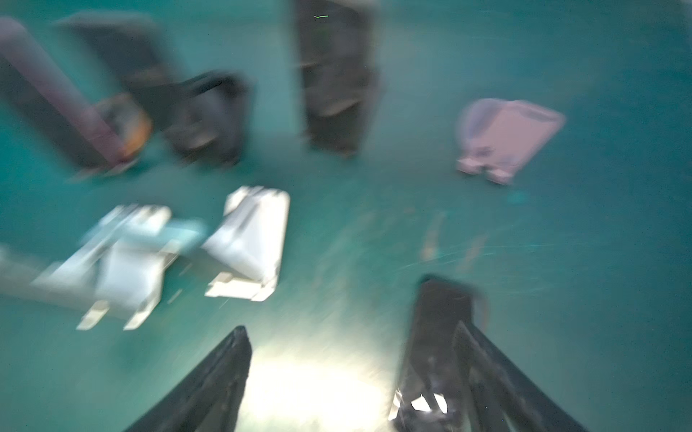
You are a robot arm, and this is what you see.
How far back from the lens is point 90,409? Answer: 27.0 centimetres
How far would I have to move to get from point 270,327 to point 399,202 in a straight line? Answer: 20.2 centimetres
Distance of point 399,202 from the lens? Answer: 29.5 centimetres
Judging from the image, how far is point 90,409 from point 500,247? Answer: 49.3 centimetres
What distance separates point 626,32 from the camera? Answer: 32.1 centimetres
